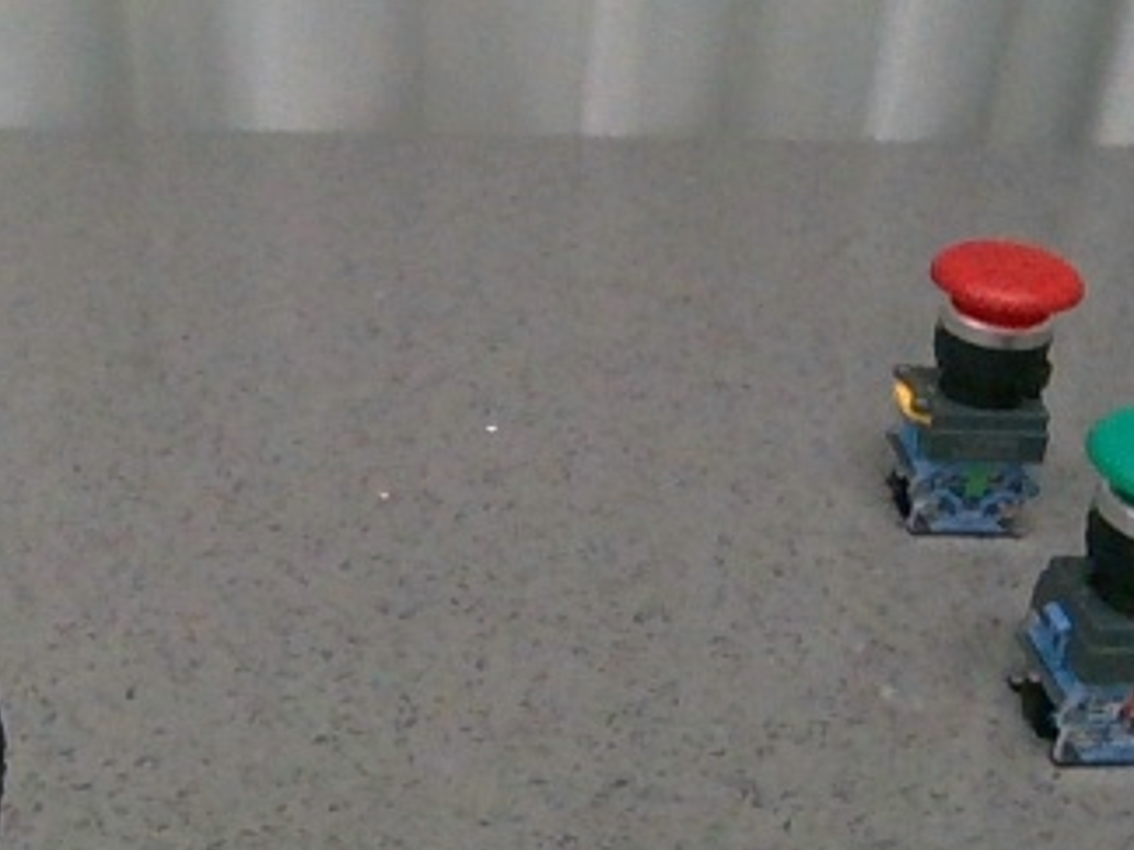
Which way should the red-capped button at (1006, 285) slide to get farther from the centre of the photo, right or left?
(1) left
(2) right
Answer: 2
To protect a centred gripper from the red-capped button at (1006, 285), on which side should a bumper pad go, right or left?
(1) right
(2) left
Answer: 1
